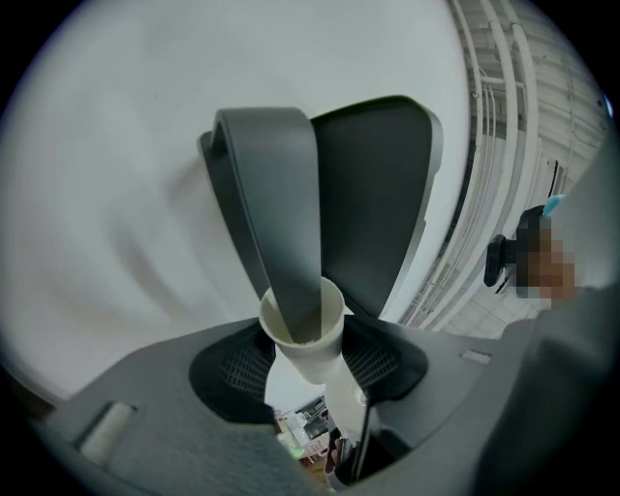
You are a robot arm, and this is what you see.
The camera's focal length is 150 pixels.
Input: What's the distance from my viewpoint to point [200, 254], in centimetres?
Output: The camera sees point [200, 254] at a depth of 13.0 cm.
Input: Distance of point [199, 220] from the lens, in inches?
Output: Point [199, 220] has a depth from the camera of 4.6 in.
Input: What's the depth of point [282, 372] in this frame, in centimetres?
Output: From where the picture was taken, point [282, 372] is about 36.0 cm away.
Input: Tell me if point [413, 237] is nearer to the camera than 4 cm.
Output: no
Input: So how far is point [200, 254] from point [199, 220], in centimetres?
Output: Straight-line distance, point [200, 254] to point [199, 220]: 3.6 cm.
